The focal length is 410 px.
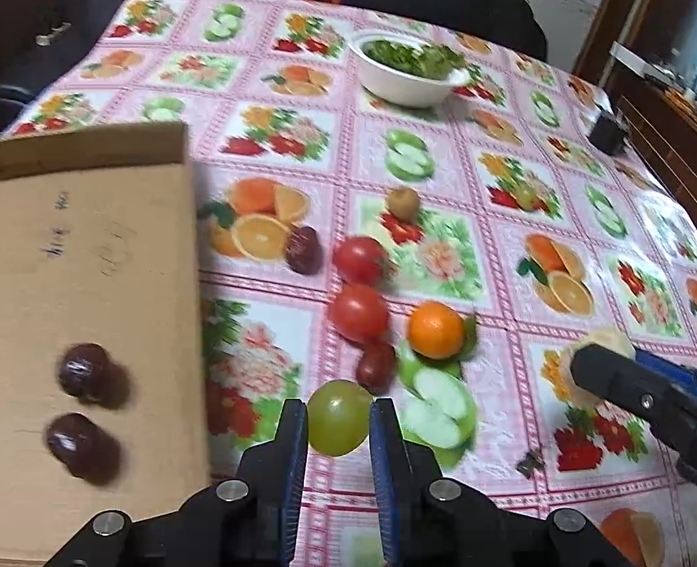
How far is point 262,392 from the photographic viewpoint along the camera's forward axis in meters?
0.202

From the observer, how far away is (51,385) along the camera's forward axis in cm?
16.5

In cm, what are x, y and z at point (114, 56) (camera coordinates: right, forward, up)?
(-30.3, 41.8, 30.5)

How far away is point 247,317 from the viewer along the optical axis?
9.03 inches

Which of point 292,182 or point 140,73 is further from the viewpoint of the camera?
point 140,73

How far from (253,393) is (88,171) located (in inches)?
9.07

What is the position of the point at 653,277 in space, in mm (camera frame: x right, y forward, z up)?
(323, 348, 11)

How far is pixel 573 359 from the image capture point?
0.150 m

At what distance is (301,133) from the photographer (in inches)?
14.38

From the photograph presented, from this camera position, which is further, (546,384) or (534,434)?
(546,384)

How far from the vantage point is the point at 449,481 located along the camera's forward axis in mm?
78

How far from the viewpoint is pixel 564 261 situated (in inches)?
12.88

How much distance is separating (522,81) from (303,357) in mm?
593

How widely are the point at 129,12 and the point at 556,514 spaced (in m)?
0.687

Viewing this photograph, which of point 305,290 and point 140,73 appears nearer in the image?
point 305,290

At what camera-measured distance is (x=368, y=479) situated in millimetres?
182

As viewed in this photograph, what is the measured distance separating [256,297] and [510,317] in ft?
0.561
